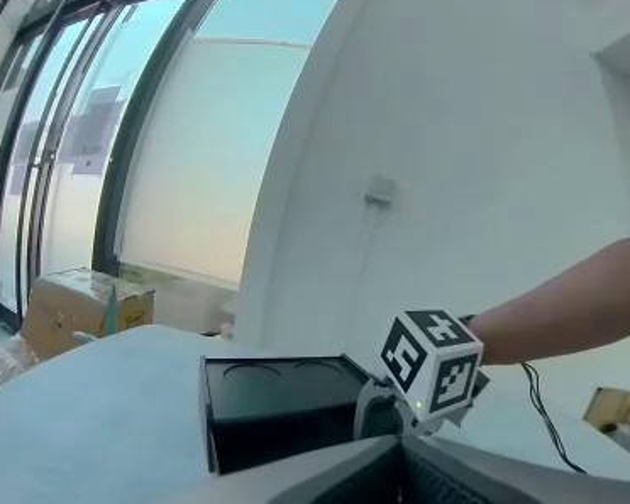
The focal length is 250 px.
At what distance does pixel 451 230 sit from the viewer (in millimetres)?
784

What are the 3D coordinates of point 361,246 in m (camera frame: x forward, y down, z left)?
(0.831, -0.021, -0.147)

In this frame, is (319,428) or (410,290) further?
(410,290)

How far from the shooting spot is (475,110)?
78.5 centimetres

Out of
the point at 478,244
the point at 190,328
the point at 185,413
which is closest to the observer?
the point at 185,413

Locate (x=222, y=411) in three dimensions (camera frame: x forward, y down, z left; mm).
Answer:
(250, 164, 110)

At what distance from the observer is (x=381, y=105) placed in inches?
32.98

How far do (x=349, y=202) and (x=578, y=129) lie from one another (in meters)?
1.043

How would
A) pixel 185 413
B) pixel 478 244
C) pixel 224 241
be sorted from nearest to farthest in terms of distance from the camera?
pixel 185 413, pixel 478 244, pixel 224 241

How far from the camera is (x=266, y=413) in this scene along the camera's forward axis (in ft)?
0.858

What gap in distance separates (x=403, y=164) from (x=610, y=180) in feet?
3.239

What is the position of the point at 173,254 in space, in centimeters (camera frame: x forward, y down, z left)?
(131.6, -0.9, 71.1)

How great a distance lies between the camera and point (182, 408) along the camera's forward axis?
342mm

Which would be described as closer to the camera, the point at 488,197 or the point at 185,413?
the point at 185,413

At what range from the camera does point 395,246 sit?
813 mm

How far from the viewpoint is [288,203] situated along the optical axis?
0.871 meters

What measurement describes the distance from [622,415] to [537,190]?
1.495m

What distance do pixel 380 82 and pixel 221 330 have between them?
1488mm

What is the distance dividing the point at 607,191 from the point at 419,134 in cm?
90.3

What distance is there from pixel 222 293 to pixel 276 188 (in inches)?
36.01

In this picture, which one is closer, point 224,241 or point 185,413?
point 185,413

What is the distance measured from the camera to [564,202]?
71.0 cm

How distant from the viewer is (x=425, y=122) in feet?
2.665
